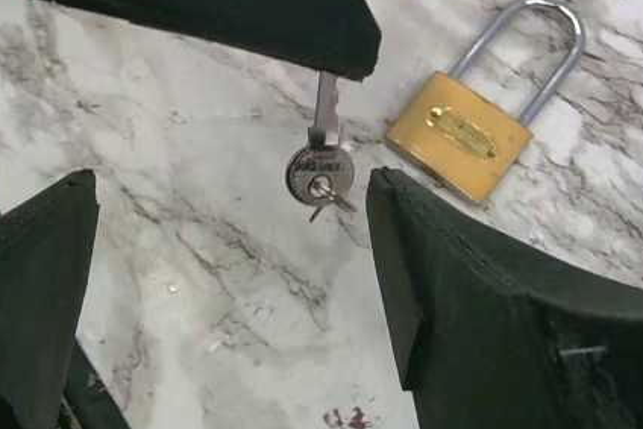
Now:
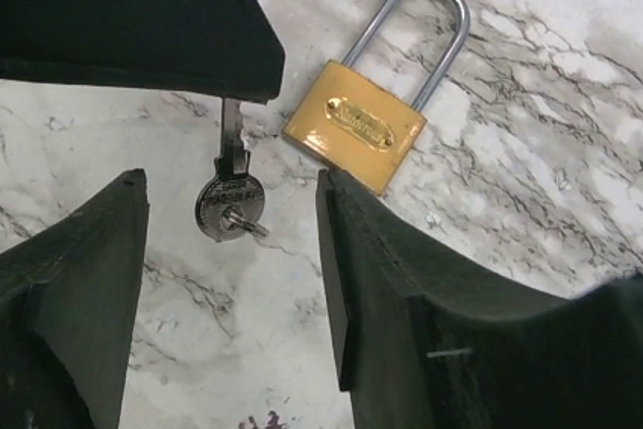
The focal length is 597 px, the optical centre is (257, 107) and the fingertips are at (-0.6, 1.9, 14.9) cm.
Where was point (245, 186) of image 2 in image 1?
[335, 158]
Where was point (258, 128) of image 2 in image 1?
[362, 133]
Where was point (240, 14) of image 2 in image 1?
out of view
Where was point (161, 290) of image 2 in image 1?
[259, 277]
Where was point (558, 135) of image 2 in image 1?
out of view
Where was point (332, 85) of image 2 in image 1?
[437, 95]
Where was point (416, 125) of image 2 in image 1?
[521, 139]
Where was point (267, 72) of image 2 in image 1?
[362, 47]
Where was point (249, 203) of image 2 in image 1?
[338, 175]
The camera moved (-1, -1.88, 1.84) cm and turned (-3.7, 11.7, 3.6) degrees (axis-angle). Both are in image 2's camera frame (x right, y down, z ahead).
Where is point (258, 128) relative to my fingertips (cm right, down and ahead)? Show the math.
Match in image 1: (362, 133)
Lens distortion: small
Without the rotation = (362, 133) rotated by (3.7, -11.7, -3.6) degrees = (239, 91)
Parallax in y = 91 - 128 = -37 px
Pixels from centre = 91 - 107 = -16 px
Depth = (focal length * move down - pixels from centre * move ahead) / parallax = (597 * (-1.88) - (-16) * 1.84) / (-37) = (-1122.36 - (-29.44)) / (-37) = -1092.92 / (-37) = 29.5 cm
Right of the camera = (x - centre x) * depth / focal length = (258 - 257) * 29.5 / 597 = 0.0 cm
Down from the camera = (y - centre y) * depth / focal length = (128 - 107) * 29.5 / 597 = 1.0 cm
From the fingertips = (right, down, depth) - fingertips = (0.0, 1.0, 29.5) - (-0.6, 1.9, 14.9) = (0.6, -0.9, 14.6) cm
Between the fingers? no
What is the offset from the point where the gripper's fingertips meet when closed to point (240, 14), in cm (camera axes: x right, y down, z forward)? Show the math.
Match in image 1: out of view, so can't triangulate
Depth by eye ~ 13.5 cm
Right of the camera = (x - centre x) * depth / focal length = (240 - 257) * 13.5 / 597 = -0.4 cm
Down from the camera = (y - centre y) * depth / focal length = (14 - 107) * 13.5 / 597 = -2.1 cm
From the fingertips = (right, down, depth) - fingertips = (-0.4, -2.1, 13.5) - (-0.6, 1.9, 14.9) = (0.2, -4.0, -1.4) cm
Between the fingers? no
